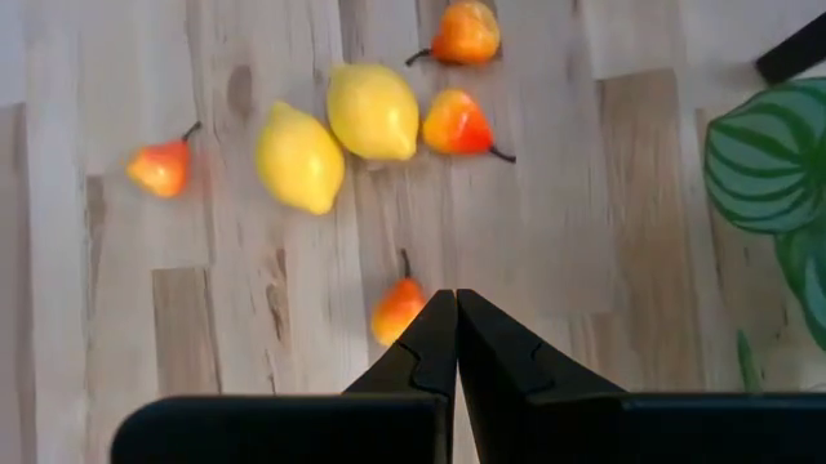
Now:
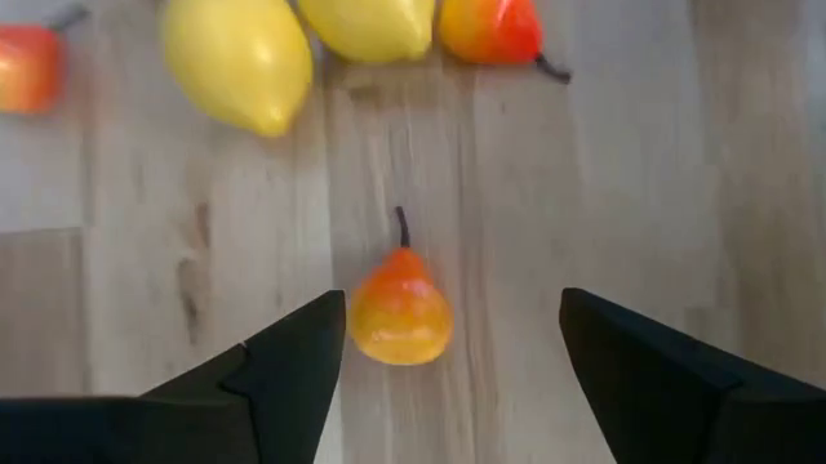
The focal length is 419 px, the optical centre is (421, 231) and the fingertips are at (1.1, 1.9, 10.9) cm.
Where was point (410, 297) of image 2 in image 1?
[409, 312]
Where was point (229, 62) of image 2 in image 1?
[294, 172]
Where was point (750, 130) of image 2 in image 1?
[639, 187]
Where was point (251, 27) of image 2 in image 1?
[307, 152]
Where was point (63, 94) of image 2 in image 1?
[189, 180]
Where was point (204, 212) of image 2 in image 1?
[281, 254]
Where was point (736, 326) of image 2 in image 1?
[628, 328]
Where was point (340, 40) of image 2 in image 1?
[358, 149]
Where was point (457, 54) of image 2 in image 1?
[437, 150]
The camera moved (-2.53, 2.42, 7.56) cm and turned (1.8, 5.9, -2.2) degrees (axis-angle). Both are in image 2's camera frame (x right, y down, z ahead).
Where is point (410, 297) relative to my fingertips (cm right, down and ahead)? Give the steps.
Same point in image 1: (409, 312)
Lens distortion: small
Corrected for the turn = (409, 312) rotated by (-1.8, -5.9, 2.2) degrees = (362, 325)
Disparity in x = 362 - 410 = -48 px
Pixels from centre = 362 - 421 = -59 px
Depth = (focal length * move right - pixels from centre * move ahead) / disparity = (419 * (-2.53) - (-59) * 7.56) / (-48) = (-1060.07 - (-446.04)) / (-48) = -614.03 / (-48) = 12.8 cm
Right of the camera = (x - centre x) * depth / focal length = (410 - 421) * 12.8 / 419 = -0.3 cm
Down from the camera = (y - centre y) * depth / focal length = (297 - 231) * 12.8 / 419 = 2.0 cm
Offset = (right, down, depth) - fingertips = (-0.3, 2.0, 12.8) - (1.1, 1.9, 10.9) = (-1.4, 0.1, 1.9) cm
Would closing now pinch that exact spot? no
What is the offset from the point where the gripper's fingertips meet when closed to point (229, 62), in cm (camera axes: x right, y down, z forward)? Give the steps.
Same point in image 1: (294, 172)
Lens distortion: small
Corrected for the turn = (294, 172) rotated by (-1.8, -5.9, 2.2) degrees = (248, 178)
Disparity in y = 178 - 62 = 116 px
Pixels from centre = 178 - 231 = -53 px
Depth = (focal length * move down - pixels from centre * move ahead) / disparity = (419 * 2.42 - (-53) * 7.56) / 116 = (1013.98 - (-400.68)) / 116 = 1414.66 / 116 = 12.2 cm
Right of the camera = (x - centre x) * depth / focal length = (229 - 421) * 12.2 / 419 = -5.6 cm
Down from the camera = (y - centre y) * depth / focal length = (62 - 231) * 12.2 / 419 = -4.9 cm
Offset = (right, down, depth) - fingertips = (-5.6, -4.9, 12.2) - (1.1, 1.9, 10.9) = (-6.7, -6.8, 1.3) cm
Would closing now pinch that exact spot? no
